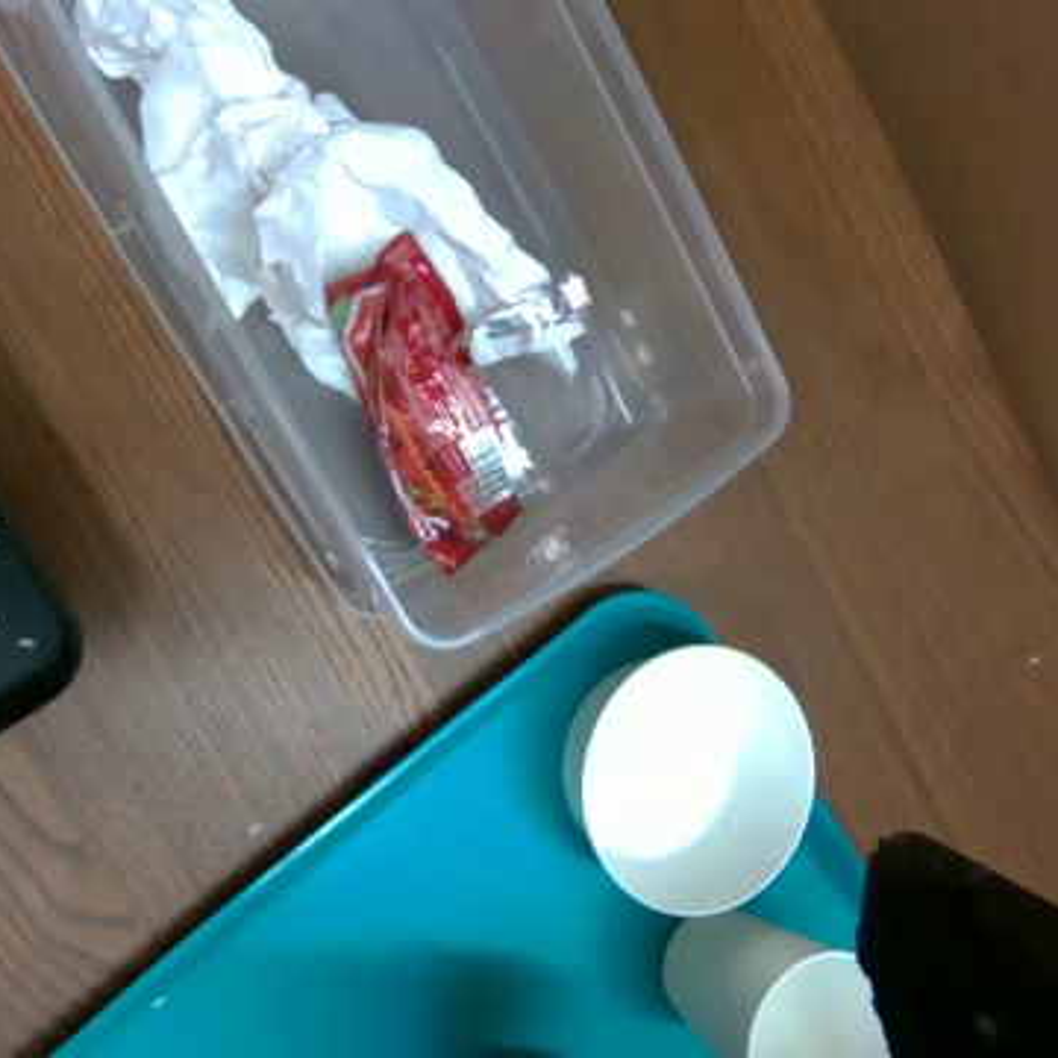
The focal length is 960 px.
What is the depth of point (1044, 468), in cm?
55.0
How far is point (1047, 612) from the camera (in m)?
0.553
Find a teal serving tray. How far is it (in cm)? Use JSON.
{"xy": [439, 938], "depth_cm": 43.9}
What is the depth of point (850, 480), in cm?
51.4
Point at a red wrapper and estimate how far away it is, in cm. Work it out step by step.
Pixel: (456, 459)
Edge pixels: (367, 270), (492, 539)
Size in pixels = √((492 - 367)² + (539 - 270)²) = 297 px
Real size ≈ 12.7 cm
Distance from the camera = focal length × real size / size in pixels = 960 × 12.7 / 297 = 41.1 cm
